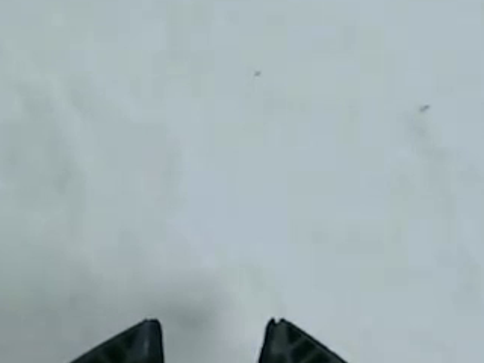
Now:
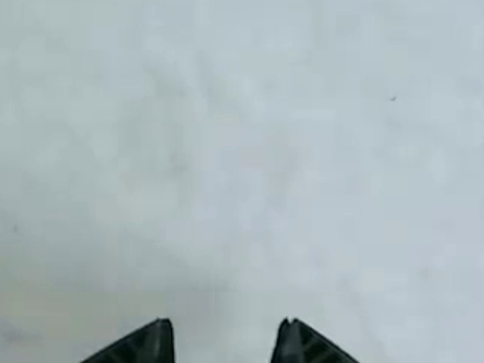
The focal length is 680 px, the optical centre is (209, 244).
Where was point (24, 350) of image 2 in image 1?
out of view
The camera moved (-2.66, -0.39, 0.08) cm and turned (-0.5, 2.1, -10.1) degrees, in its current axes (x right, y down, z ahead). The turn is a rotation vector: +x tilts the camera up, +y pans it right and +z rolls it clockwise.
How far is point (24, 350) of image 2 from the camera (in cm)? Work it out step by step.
Same point in image 1: out of view, so can't triangulate
Depth by eye: about 14.3 cm
